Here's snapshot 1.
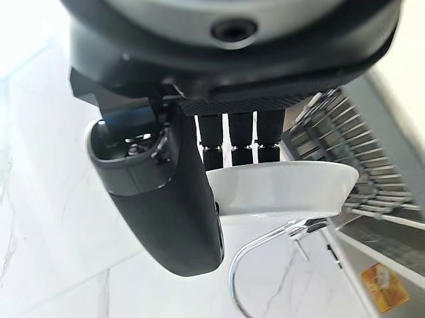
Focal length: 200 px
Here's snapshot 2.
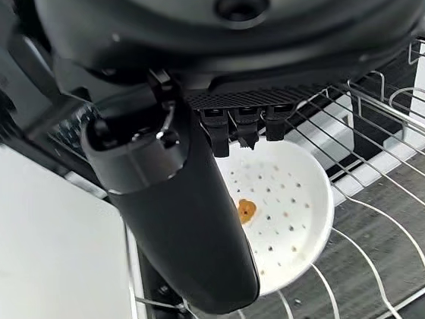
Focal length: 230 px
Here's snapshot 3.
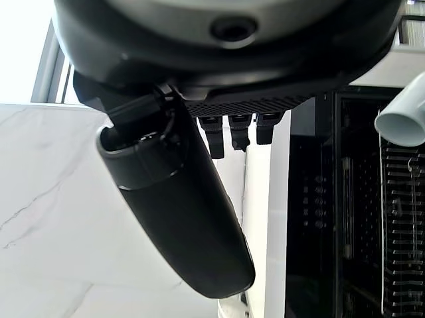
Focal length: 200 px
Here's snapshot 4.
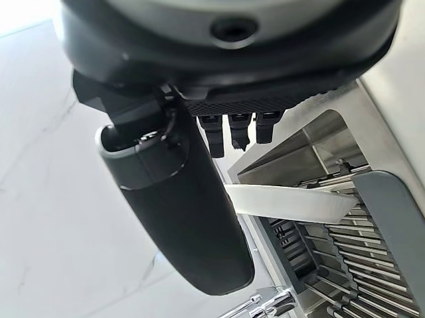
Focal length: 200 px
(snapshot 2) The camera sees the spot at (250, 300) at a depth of 8.7 centimetres.
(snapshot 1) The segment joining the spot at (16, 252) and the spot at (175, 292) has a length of 55.2 centimetres.
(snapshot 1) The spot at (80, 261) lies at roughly 63.6 centimetres from the camera.
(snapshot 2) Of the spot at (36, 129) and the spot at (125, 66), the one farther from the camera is the spot at (36, 129).
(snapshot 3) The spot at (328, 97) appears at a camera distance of 43.7 centimetres.
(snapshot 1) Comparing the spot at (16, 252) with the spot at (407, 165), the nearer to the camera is the spot at (407, 165).
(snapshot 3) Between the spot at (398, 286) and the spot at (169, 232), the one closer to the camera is the spot at (169, 232).
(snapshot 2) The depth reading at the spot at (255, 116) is 13.8 centimetres.
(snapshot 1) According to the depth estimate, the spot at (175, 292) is 60.1 centimetres from the camera.
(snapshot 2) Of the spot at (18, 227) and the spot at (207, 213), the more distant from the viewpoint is the spot at (18, 227).
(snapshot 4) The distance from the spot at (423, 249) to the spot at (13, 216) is 67.8 centimetres.
